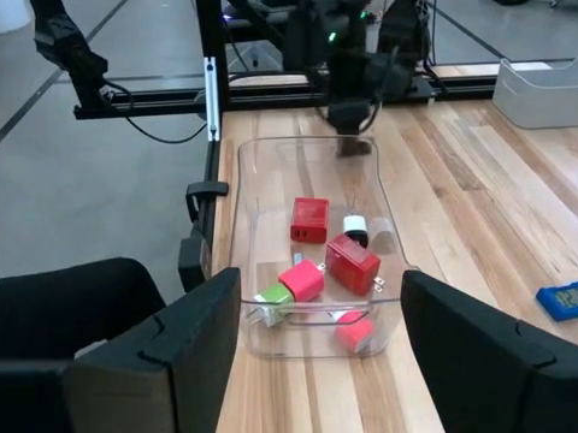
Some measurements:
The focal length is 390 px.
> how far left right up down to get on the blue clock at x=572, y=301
Right by 11.5 in, down by 6.7 in
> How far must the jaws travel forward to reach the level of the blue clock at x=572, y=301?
About 10.2 in
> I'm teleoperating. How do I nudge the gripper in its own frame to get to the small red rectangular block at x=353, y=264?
Right by 2.4 in, down by 5.3 in, forward by 10.9 in
